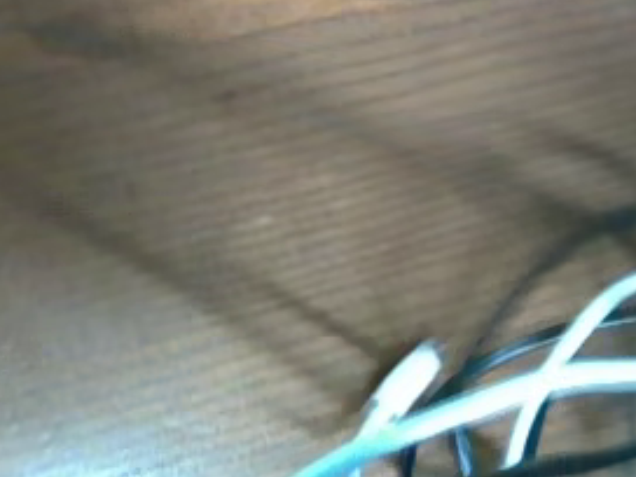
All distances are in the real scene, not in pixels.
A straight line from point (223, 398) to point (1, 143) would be ninety-one millimetres long.
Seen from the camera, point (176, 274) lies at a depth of two hundred five millimetres.
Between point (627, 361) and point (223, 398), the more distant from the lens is point (627, 361).
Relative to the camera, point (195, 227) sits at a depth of two hundred eight millimetres.
